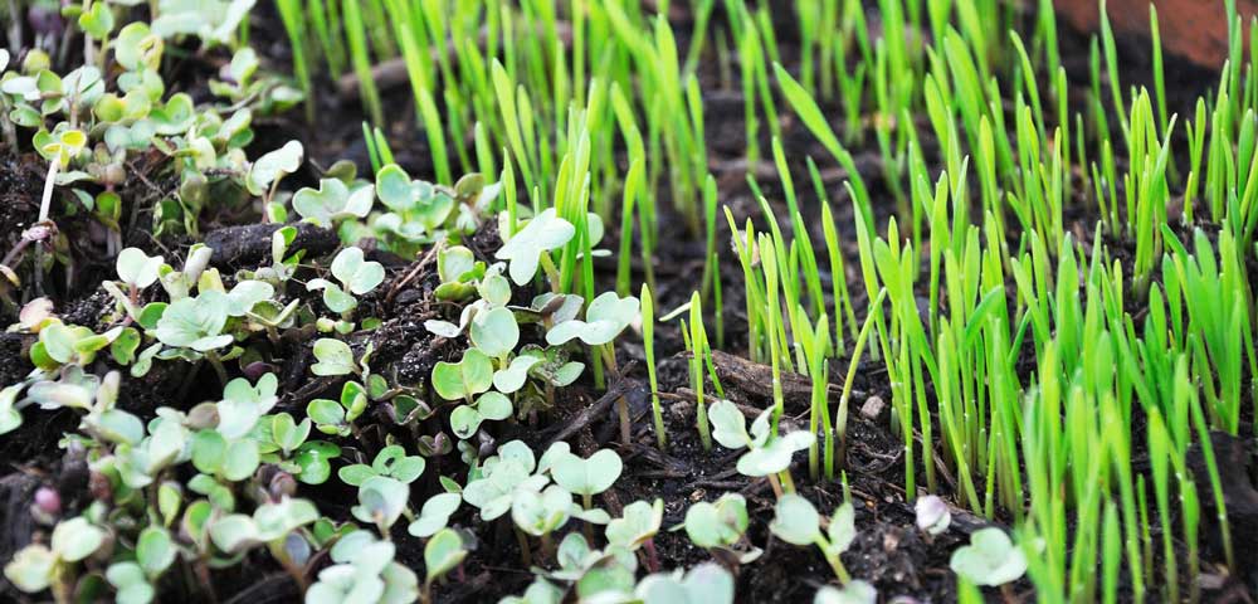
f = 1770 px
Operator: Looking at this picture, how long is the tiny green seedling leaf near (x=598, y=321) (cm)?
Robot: 1.9cm
